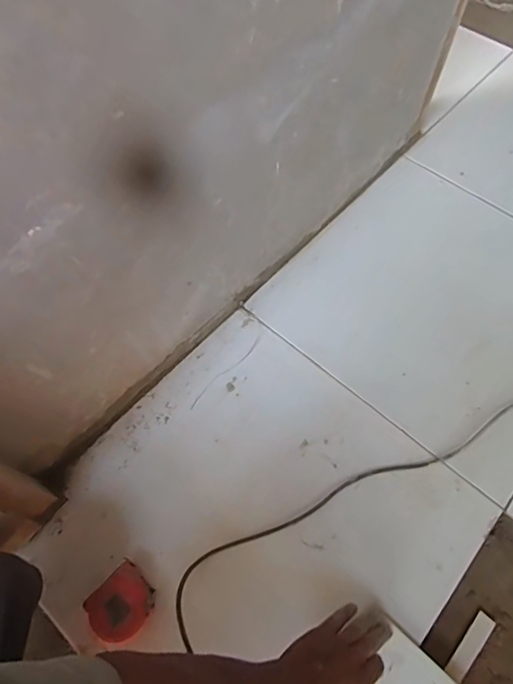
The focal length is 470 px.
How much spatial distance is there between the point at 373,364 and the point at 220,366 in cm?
25.0

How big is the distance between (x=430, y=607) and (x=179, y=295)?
52.2cm

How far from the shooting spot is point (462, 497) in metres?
0.662

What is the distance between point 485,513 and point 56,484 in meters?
0.600

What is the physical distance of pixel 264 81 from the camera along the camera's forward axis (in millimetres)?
498

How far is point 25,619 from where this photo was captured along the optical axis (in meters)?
0.471

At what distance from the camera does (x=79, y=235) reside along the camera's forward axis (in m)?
0.429

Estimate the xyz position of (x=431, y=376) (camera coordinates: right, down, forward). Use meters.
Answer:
(0.281, 0.055, 0.754)

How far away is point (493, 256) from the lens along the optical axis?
0.845 m

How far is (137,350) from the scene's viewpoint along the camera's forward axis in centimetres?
63.9

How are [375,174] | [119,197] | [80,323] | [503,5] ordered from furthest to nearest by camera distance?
[503,5], [375,174], [80,323], [119,197]

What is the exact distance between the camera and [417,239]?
872 mm

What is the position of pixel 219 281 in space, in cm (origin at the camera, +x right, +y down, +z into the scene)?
(-5.5, -8.9, 69.0)

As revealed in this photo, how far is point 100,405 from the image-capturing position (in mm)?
656

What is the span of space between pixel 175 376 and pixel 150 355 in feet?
0.274

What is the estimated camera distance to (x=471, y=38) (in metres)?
1.210

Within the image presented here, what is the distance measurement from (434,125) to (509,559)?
0.869m

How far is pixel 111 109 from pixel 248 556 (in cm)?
54.0

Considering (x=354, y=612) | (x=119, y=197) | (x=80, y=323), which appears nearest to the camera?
(x=119, y=197)

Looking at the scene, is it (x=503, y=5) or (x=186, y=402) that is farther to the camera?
(x=503, y=5)

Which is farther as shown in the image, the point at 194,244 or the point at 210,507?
the point at 210,507

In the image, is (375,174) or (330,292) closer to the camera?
(330,292)

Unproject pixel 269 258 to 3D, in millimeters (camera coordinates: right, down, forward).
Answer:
(22, -140, 784)
